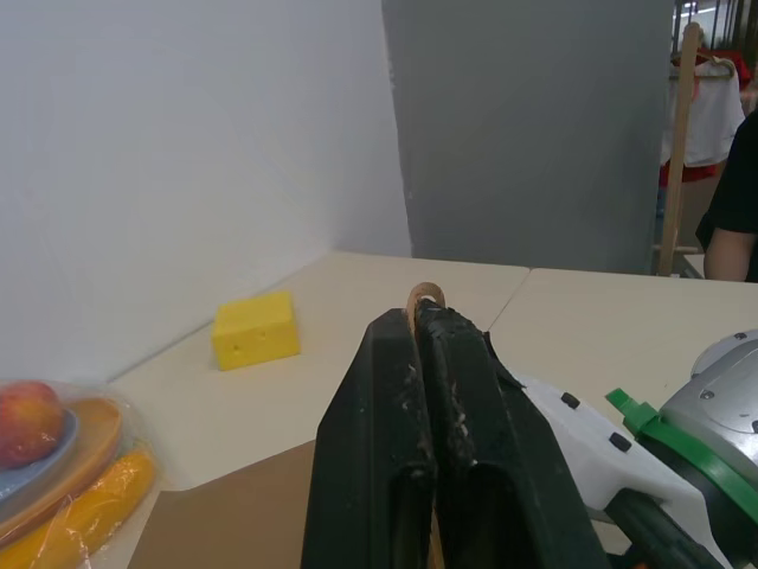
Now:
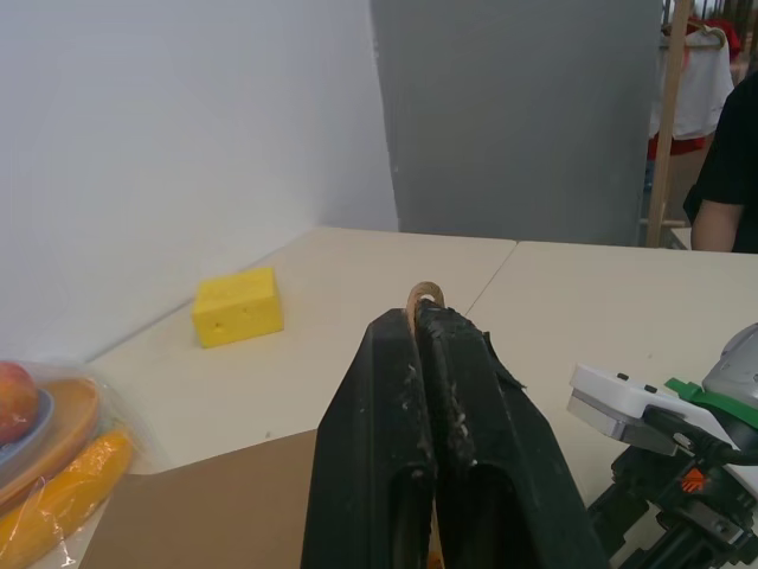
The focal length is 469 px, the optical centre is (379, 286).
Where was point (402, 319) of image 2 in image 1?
on the gripper
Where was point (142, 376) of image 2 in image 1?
[162, 397]
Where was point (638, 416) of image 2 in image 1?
moved
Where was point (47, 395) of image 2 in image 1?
[72, 414]
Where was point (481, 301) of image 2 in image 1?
[495, 328]
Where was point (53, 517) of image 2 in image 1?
[80, 535]
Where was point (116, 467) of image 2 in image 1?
[139, 487]
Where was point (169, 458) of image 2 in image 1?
[189, 479]
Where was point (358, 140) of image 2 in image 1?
[373, 167]
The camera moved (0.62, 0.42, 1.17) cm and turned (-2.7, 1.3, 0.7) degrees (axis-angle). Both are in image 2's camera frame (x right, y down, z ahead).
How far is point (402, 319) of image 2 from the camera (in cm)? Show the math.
Match in image 1: it moves with the camera, so can't triangulate
Estimated depth ≈ 8.3 cm
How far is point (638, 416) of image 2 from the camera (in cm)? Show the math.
Match in image 1: it moved, so can't triangulate
Estimated depth ≈ 19.8 cm
